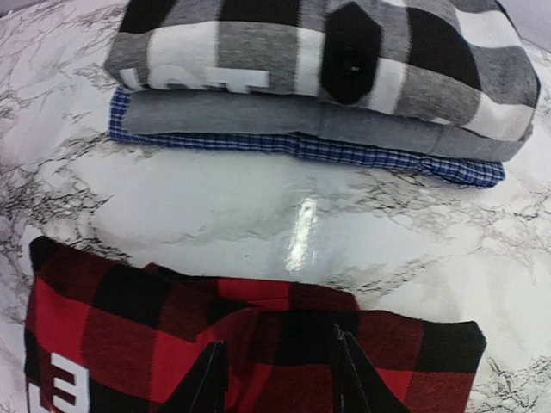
Please give distance of the spot at (426, 380) from the black-and-white plaid shirt seen at (327, 52). (Unit: centimeters) A rough figure will do. Return JSON.
Answer:
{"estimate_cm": 17}
What's farther from the viewpoint: the spot at (243, 317) or the spot at (349, 297)? Return JSON.
Answer:
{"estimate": "spot at (349, 297)"}
Depth to the black-and-white plaid shirt seen at (327, 52), please. (Unit: centimeters) A rough figure will do. Return JSON.
Answer:
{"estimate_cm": 11}
Work out how far the spot at (180, 63) is from the spot at (291, 378). (Unit: centimeters) A rough figure will do. Return JSON.
Answer:
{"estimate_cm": 16}
How far off is the spot at (372, 152) from whoever took this picture in centimeters? A rough figure will do. Return JSON.
Answer:
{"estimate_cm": 17}
Give me the depth of the spot at (180, 63). (Unit: centimeters) A rough figure will do. Return JSON.
Answer:
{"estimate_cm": 13}
